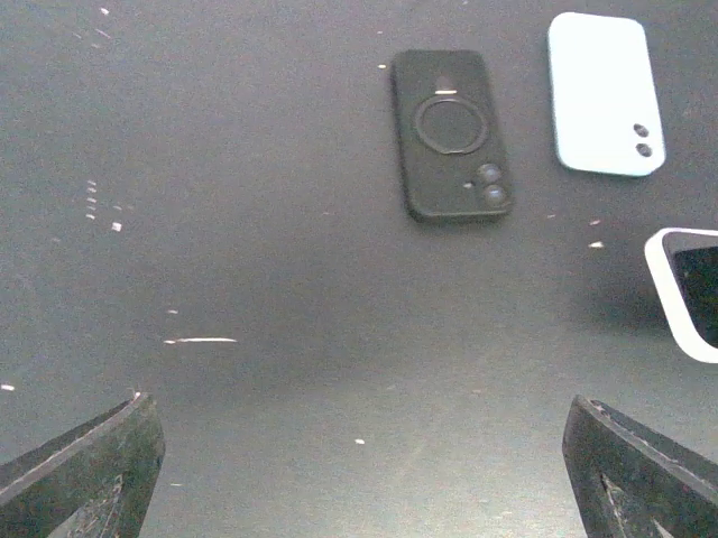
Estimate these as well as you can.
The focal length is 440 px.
(1) Find the depth of the black phone at (x=452, y=151).
[a] 12.4 inches [b] 8.0 inches [c] 5.1 inches [d] 19.3 inches
Solution: a
(2) What width must the gripper clear to close on the black phone at (x=452, y=151)?
[a] 7.6 inches [b] 1.9 inches [c] 3.0 inches [d] 4.8 inches
Solution: c
